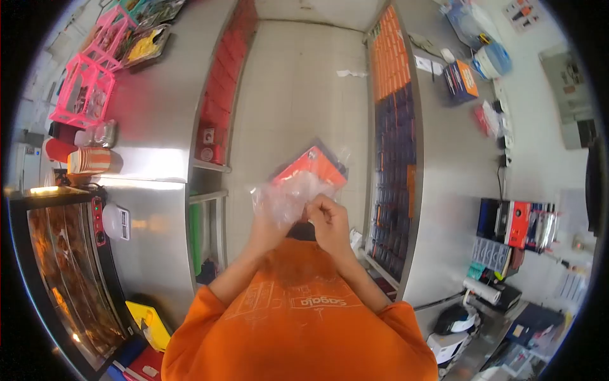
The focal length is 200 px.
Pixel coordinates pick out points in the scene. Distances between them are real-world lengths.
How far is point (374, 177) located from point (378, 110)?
1.608 ft

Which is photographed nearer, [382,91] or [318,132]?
[382,91]

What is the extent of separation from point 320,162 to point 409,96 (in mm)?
848

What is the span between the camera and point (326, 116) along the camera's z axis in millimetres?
1501

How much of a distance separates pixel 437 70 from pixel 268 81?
1.303 meters

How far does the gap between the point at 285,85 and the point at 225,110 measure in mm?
620

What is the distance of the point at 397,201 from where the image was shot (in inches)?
38.73

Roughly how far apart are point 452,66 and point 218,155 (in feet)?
4.590

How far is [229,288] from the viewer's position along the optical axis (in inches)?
12.32

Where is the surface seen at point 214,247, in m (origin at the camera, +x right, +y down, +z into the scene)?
(-0.646, 0.415, 1.202)

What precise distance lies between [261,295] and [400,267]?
2.875 feet

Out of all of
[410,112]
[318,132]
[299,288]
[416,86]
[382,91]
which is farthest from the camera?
[318,132]

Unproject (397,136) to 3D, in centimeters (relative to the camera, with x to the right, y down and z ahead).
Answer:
(52.5, -30.1, 102.0)

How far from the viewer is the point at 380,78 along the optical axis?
1.228 meters

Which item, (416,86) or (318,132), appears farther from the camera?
(318,132)

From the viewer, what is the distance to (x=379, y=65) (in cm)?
121.3

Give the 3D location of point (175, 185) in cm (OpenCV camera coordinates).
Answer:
(-47.3, -1.0, 58.3)

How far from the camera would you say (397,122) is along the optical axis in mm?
1012

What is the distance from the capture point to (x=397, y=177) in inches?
39.74

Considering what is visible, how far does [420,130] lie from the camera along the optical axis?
0.678 metres

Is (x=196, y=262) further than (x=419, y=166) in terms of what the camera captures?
Yes

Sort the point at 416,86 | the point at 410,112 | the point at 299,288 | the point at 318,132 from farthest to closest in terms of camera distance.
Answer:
the point at 318,132 > the point at 410,112 > the point at 416,86 > the point at 299,288

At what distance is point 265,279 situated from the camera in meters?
0.299
